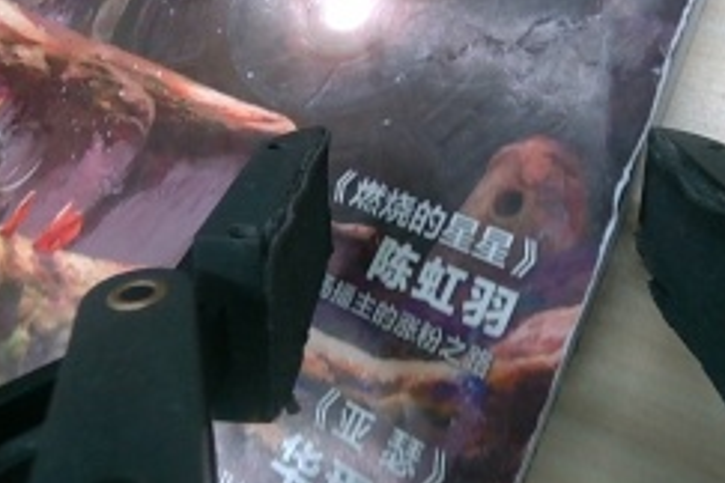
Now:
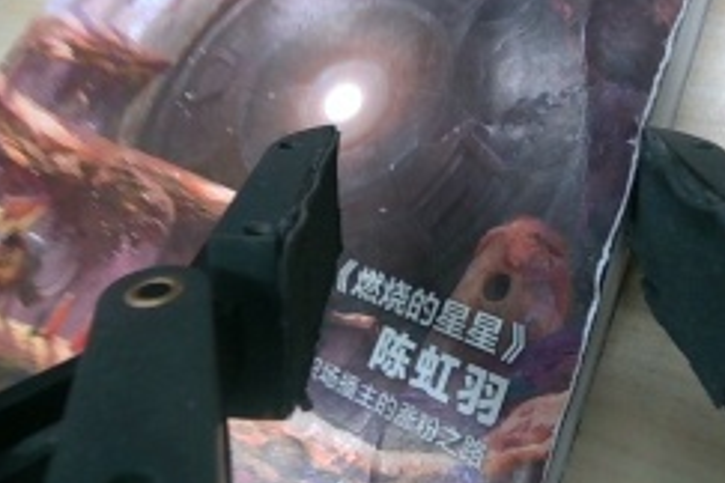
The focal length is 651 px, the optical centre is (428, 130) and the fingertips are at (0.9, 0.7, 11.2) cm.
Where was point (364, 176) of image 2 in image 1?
[367, 87]
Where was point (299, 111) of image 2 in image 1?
[298, 19]
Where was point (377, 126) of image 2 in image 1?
[382, 38]
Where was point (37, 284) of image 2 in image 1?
out of view
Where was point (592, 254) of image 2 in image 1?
[610, 176]
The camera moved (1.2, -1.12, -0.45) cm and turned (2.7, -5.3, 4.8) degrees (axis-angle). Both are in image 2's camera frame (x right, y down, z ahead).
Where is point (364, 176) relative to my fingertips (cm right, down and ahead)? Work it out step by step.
Match in image 1: (367, 87)
Lens distortion: small
Without the rotation = (367, 87) rotated by (-2.7, 5.3, -4.8) degrees = (425, 121)
Shift in x = 425 - 364 = 61 px
Pixels from centre = 425 - 428 = -3 px
Depth = (focal length · move right - pixels from centre · move ahead) / shift = (651 · 1.2 - (-3) · (-0.45)) / 61 = (781.2 - 1.35) / 61 = 779.85 / 61 = 12.8 cm
Right of the camera = (x - centre x) · depth / focal length = (364 - 428) · 12.8 / 651 = -1.3 cm
Down from the camera = (y - centre y) · depth / focal length = (176 - 130) · 12.8 / 651 = 0.9 cm
Offset = (right, down, depth) - fingertips = (-1.3, 0.9, 12.8) - (0.9, 0.7, 11.2) = (-2.2, 0.2, 1.6) cm
Between the fingers? maybe
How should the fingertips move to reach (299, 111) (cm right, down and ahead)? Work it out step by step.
Match in image 1: (298, 19)
Lens distortion: small
Without the rotation = (298, 19) rotated by (-2.7, 5.3, -4.8) degrees = (353, 60)
Shift in x = 353 - 299 = 54 px
Pixels from centre = 353 - 428 = -75 px
Depth = (focal length · move right - pixels from centre · move ahead) / shift = (651 · 1.2 - (-75) · (-0.45)) / 54 = (781.2 - 33.75) / 54 = 747.45 / 54 = 13.8 cm
Right of the camera = (x - centre x) · depth / focal length = (299 - 428) · 13.8 / 651 = -2.7 cm
Down from the camera = (y - centre y) · depth / focal length = (111 - 130) · 13.8 / 651 = -0.4 cm
Offset = (right, down, depth) - fingertips = (-2.7, -0.4, 13.8) - (0.9, 0.7, 11.2) = (-3.6, -1.1, 2.6) cm
Between the fingers? no
